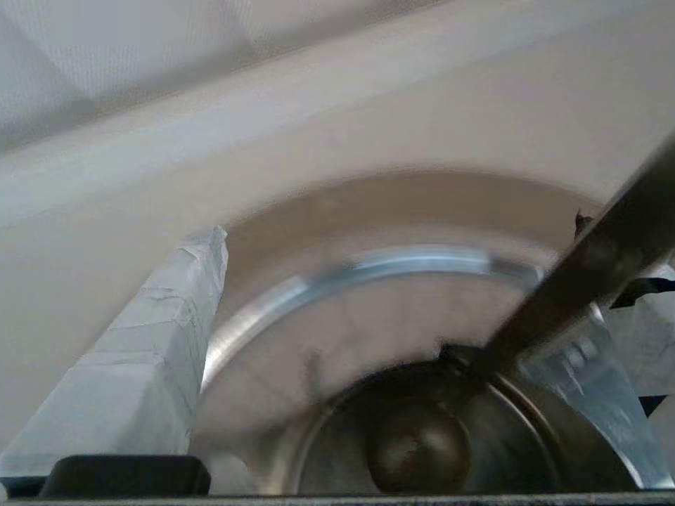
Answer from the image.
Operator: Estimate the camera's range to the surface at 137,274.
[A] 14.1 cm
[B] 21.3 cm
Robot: [B]
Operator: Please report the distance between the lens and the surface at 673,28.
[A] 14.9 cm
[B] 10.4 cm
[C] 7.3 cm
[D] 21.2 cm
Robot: [D]
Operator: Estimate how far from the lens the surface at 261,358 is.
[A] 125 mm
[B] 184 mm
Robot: [B]
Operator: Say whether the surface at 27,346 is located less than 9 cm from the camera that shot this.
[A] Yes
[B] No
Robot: [B]
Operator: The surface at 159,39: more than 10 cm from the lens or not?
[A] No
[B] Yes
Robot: [B]
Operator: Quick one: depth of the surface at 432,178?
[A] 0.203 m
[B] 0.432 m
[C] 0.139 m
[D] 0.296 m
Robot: [A]
